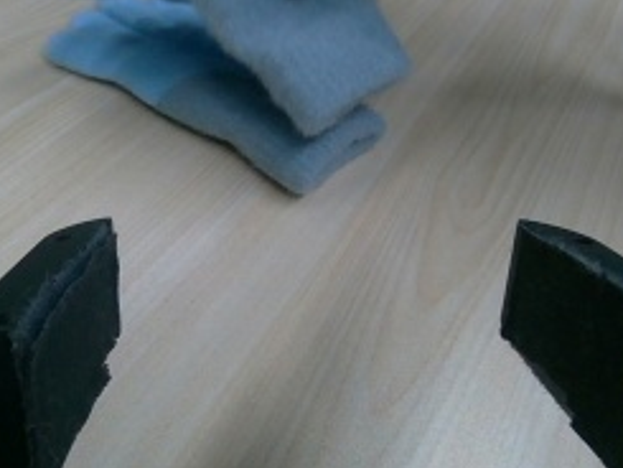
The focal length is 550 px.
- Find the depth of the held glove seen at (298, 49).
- 0.174m
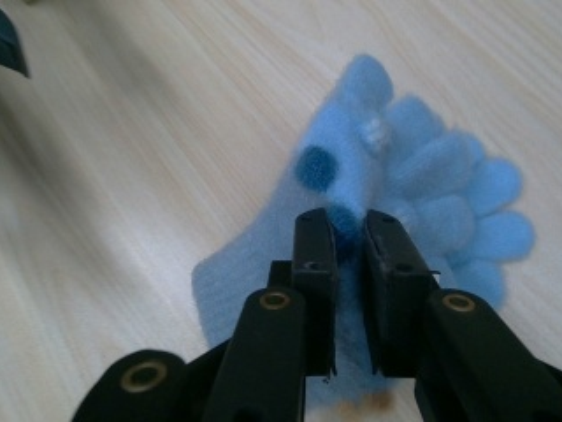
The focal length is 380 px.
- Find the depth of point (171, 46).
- 0.205m
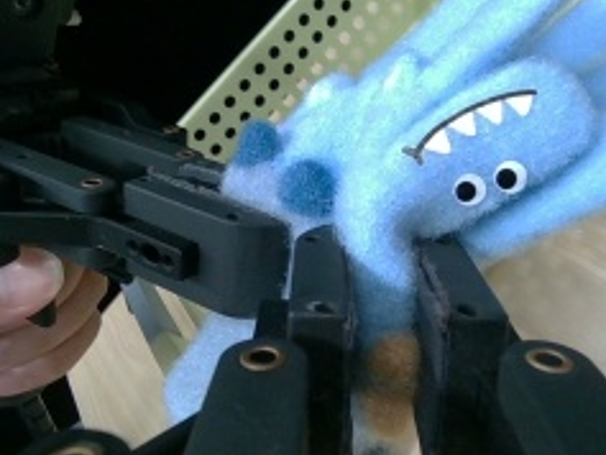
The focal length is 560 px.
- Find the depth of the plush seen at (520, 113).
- 0.086m
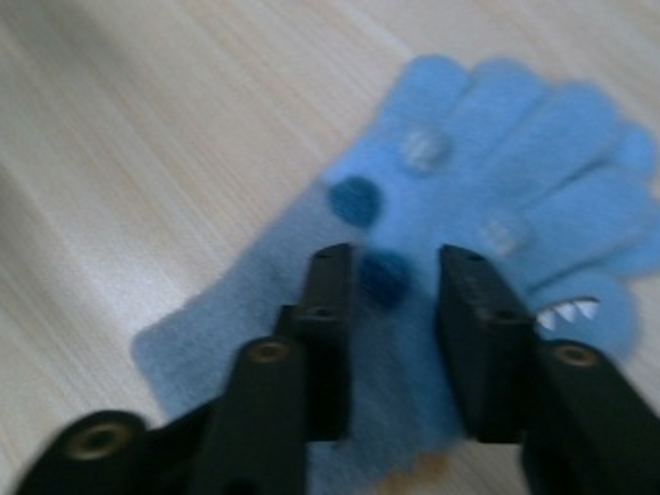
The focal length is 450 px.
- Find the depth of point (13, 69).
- 0.165m
